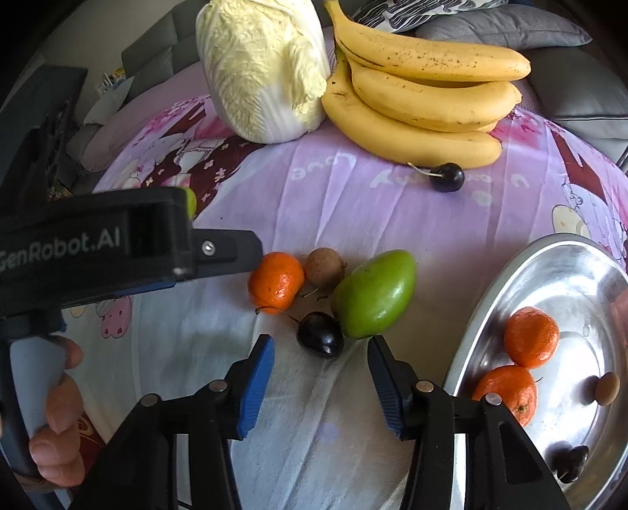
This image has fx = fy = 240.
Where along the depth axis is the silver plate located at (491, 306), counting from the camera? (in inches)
I'd say 3.8 inches.

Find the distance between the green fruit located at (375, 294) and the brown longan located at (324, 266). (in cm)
3.6 centimeters or so.

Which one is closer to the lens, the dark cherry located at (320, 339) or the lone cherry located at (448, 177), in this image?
It looks like the dark cherry is nearer.

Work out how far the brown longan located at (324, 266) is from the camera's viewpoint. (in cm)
Its depth is about 13.7 centimeters.

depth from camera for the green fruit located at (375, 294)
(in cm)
About 11.5 centimeters from the camera.

